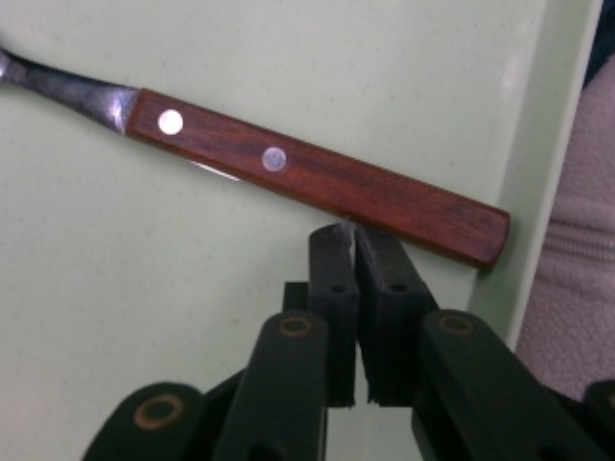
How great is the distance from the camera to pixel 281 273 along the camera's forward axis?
0.119 meters

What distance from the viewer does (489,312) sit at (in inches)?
4.35

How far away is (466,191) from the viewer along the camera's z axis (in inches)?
4.78

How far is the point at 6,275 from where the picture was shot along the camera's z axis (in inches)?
4.64

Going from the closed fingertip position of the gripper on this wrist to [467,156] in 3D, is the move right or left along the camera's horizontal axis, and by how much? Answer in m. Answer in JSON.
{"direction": "right", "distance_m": 0.036}

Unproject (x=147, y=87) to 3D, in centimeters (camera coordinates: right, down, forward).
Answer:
(-4.6, -4.2, 12.1)

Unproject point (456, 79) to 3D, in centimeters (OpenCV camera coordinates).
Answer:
(4.5, -4.5, 12.4)

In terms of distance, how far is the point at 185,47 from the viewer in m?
0.123

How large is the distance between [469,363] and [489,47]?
0.105 m

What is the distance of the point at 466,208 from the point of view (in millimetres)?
110

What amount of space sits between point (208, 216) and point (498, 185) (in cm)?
8.5

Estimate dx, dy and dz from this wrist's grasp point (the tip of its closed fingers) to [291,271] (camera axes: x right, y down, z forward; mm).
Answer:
(-16, 4, 6)

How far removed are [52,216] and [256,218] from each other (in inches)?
2.28

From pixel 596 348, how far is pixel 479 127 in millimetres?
77

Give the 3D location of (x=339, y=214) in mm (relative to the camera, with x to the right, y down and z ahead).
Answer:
(8, -4, 101)

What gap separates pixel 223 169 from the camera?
11.3 cm

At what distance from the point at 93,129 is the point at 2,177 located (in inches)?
1.13

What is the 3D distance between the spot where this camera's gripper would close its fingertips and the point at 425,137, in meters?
0.043

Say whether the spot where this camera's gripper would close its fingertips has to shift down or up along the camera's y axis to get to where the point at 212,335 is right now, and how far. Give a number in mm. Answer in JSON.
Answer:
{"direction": "down", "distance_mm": 22}

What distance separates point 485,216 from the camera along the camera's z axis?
0.360 ft

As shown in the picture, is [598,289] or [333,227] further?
[598,289]

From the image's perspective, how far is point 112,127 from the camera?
117 mm

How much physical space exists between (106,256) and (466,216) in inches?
3.94

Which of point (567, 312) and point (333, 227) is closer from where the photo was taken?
point (333, 227)
